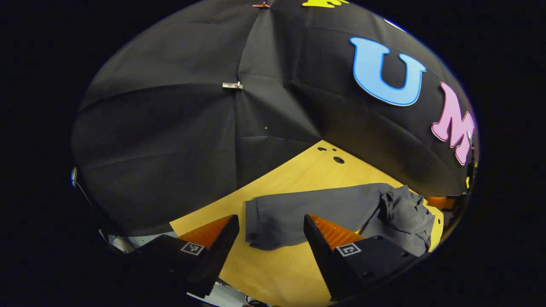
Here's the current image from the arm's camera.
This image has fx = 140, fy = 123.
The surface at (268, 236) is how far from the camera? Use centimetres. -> 21.2 centimetres
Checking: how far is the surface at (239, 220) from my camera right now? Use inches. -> 9.8 inches
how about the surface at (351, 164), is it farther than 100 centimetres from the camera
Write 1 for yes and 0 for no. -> 0
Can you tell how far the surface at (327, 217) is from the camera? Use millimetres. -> 276 millimetres
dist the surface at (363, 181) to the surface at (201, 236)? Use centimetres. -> 52.0 centimetres
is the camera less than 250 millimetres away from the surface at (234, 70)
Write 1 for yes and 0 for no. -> 0
